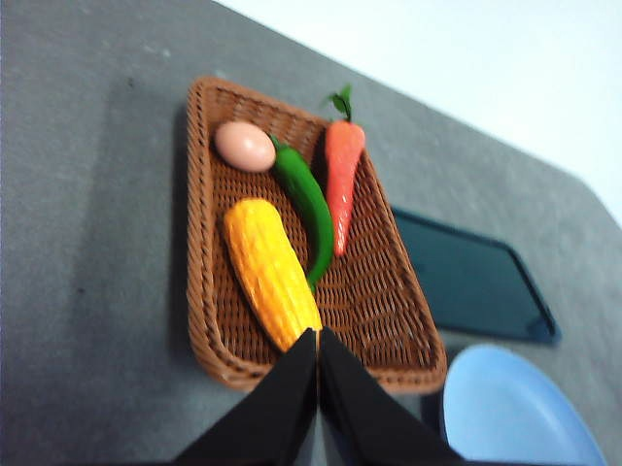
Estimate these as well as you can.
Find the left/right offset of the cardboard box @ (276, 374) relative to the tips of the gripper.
no cardboard box in view
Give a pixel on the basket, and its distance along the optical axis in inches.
(394, 320), 14.5 in
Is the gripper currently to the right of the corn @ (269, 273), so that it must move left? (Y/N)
Y
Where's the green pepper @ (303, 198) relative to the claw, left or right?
left
